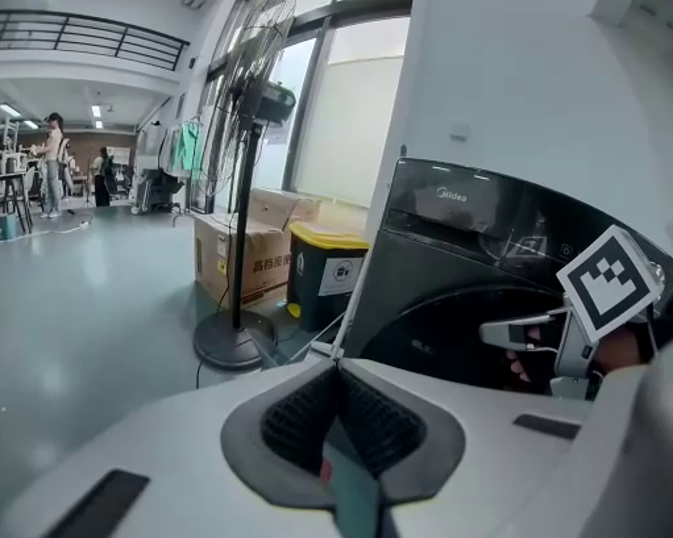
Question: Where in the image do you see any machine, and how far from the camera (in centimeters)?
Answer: x=468, y=255, 27.5 cm

